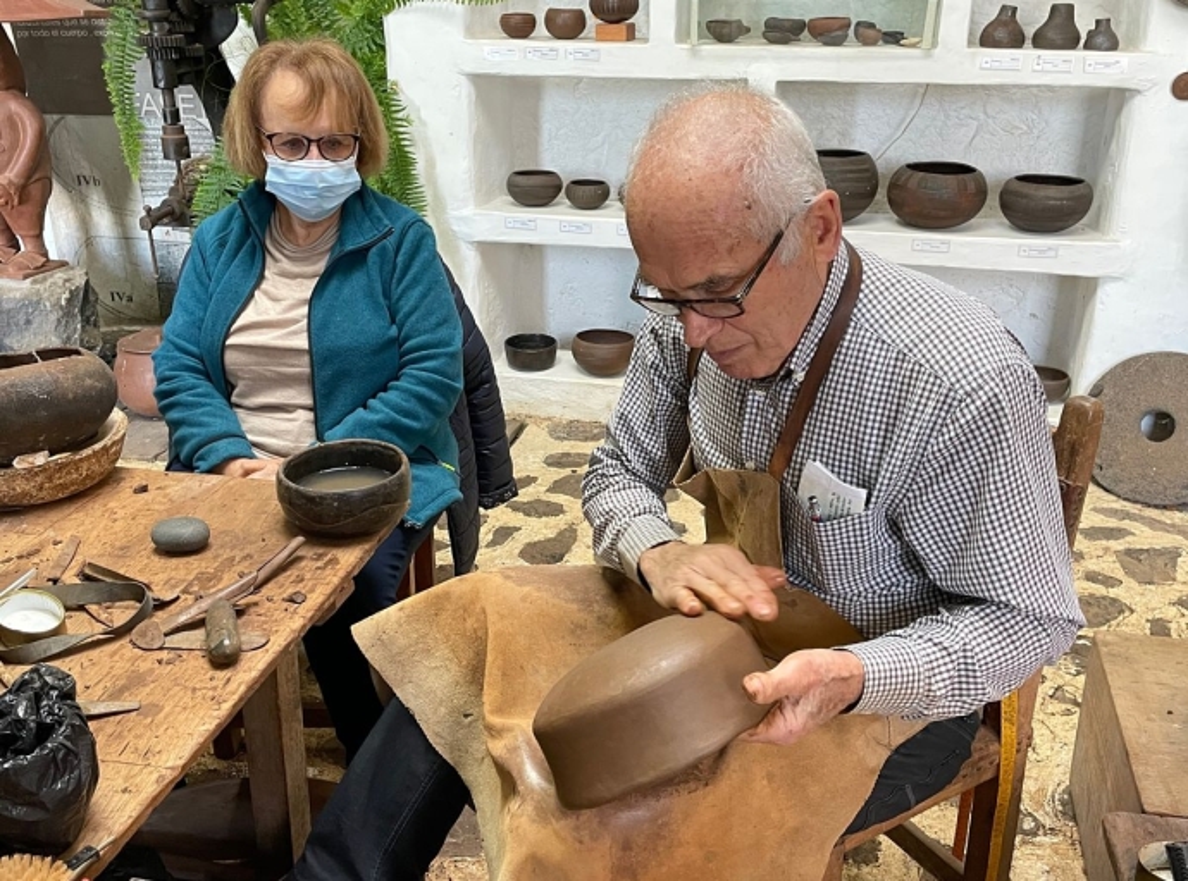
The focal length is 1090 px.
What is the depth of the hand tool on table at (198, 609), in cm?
155.8
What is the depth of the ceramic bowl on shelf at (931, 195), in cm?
396.3
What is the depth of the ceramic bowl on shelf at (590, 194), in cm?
438.3
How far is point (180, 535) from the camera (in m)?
1.736
